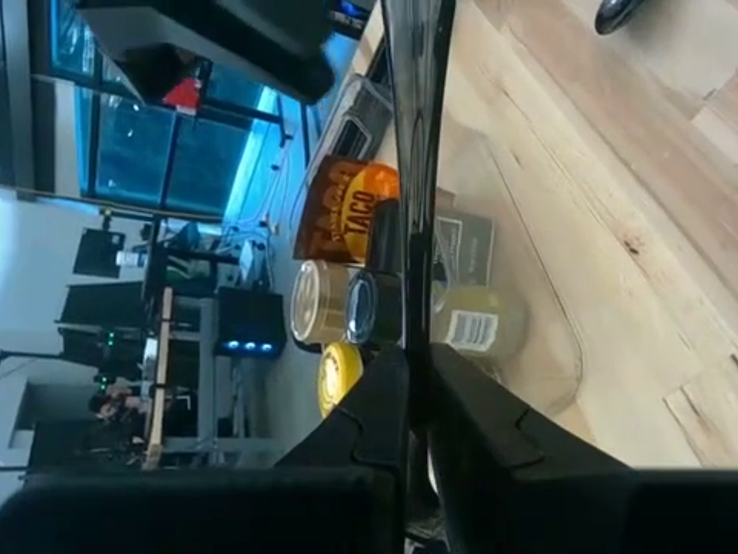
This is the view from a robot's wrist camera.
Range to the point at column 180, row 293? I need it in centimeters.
Approximately 396 cm
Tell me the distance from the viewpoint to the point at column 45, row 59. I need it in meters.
Approximately 4.08 m
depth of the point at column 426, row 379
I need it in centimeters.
Approximately 9 cm
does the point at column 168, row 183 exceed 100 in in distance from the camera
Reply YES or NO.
YES
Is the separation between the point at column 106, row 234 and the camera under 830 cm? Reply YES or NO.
YES
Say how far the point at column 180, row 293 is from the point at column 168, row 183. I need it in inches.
Approximately 57 in
